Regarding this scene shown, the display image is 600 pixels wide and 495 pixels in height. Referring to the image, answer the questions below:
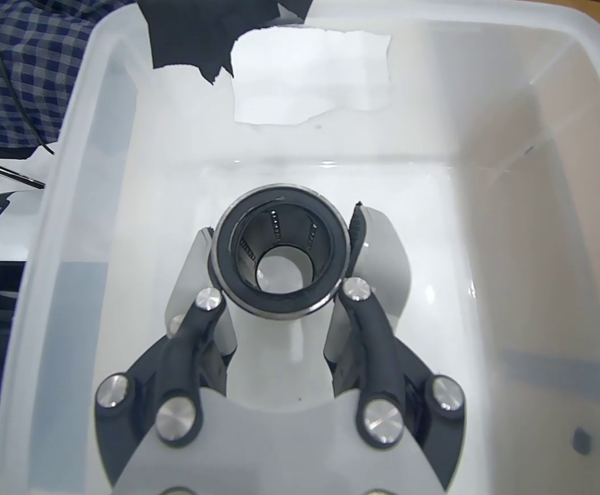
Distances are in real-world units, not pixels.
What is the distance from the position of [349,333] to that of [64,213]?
0.093m

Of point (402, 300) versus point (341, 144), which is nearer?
point (402, 300)

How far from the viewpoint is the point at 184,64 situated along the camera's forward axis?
11.1 centimetres

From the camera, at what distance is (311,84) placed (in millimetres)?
124

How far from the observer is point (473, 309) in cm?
16.5

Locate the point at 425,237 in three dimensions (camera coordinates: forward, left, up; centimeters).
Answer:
(17.7, -7.9, 0.7)

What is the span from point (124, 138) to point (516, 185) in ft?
0.605

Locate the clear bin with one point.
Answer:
[49, 226]

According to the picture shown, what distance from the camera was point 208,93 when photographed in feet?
0.419

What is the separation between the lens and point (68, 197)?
77mm

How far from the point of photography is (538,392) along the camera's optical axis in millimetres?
123

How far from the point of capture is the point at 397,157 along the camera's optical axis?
0.599 feet

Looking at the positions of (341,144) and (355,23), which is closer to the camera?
(355,23)

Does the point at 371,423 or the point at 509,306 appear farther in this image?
the point at 509,306

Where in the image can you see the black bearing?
[279,253]

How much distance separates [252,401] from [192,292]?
92 mm

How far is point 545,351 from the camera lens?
120 millimetres

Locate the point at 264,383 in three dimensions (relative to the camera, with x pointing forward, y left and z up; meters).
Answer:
(0.156, 0.021, -0.076)

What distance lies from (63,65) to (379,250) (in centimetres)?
39.4
